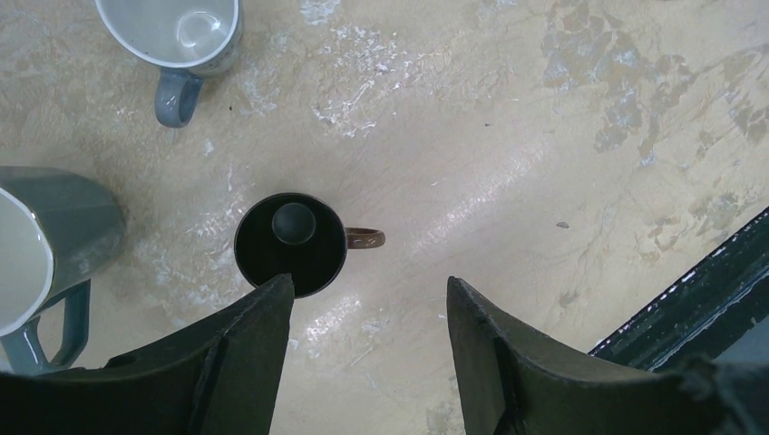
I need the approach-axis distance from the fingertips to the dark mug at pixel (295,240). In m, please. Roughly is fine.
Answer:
about 0.08 m
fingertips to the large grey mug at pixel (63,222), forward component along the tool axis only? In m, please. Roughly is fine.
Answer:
about 0.05 m
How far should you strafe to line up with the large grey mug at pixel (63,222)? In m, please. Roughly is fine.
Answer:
0.16 m left
